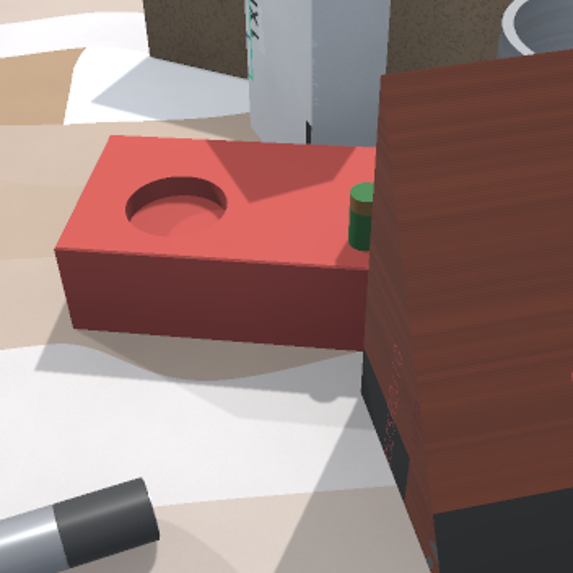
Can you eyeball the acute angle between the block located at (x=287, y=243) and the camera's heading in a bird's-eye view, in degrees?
82 degrees
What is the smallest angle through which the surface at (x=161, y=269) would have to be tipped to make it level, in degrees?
90 degrees
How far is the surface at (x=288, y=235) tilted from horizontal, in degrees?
0 degrees
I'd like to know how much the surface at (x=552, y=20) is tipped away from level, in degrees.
89 degrees
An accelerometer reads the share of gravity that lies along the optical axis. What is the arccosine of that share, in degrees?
49 degrees
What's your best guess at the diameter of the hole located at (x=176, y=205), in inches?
1.1 inches
